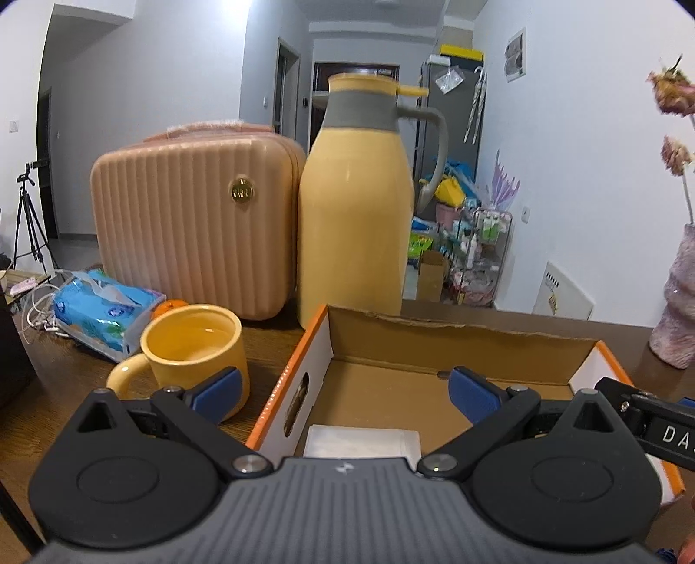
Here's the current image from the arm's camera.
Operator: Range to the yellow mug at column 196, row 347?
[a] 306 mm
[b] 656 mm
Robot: [a]
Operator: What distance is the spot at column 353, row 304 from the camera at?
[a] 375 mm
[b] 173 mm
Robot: [a]
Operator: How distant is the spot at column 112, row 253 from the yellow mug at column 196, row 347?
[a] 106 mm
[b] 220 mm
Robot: [b]
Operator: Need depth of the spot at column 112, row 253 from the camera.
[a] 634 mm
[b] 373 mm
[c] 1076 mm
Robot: [b]
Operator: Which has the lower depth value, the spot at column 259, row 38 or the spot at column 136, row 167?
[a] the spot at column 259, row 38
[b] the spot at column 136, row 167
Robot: [b]
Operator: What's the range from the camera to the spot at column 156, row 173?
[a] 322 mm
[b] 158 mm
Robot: [a]
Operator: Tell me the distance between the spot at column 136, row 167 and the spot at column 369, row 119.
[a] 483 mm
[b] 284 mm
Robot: [b]
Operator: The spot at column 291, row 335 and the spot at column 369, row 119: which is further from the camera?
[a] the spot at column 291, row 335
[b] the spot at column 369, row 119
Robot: [a]
